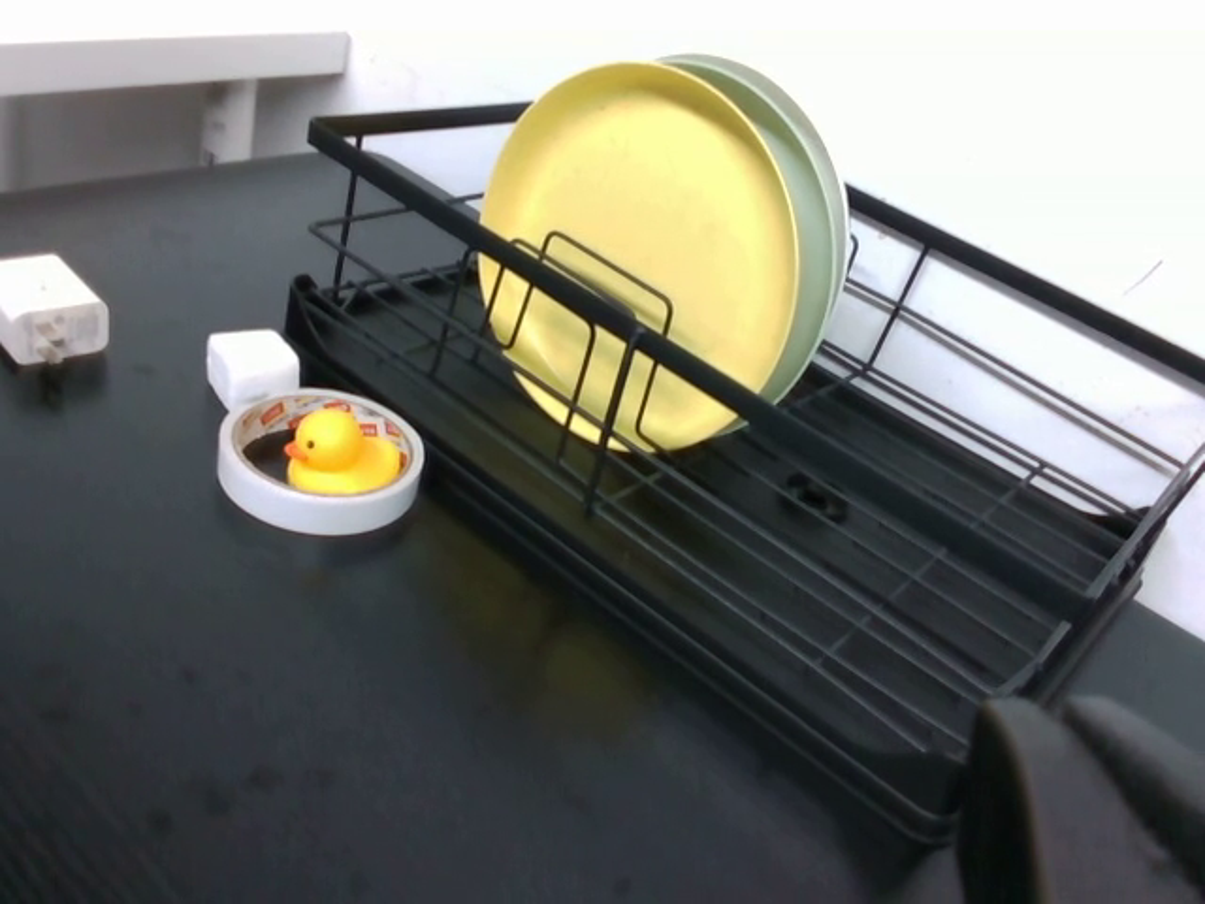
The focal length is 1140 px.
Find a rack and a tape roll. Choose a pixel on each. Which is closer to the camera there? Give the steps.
Rack: at (876, 560), depth ≈ 58.1 cm
Tape roll: at (270, 500), depth ≈ 49.6 cm
Comparison: 49.6 < 58.1
Closer: tape roll
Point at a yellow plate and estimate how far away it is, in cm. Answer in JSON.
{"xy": [633, 161], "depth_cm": 57.9}
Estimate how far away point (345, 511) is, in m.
0.500
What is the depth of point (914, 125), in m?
0.682
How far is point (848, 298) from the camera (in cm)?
73.9
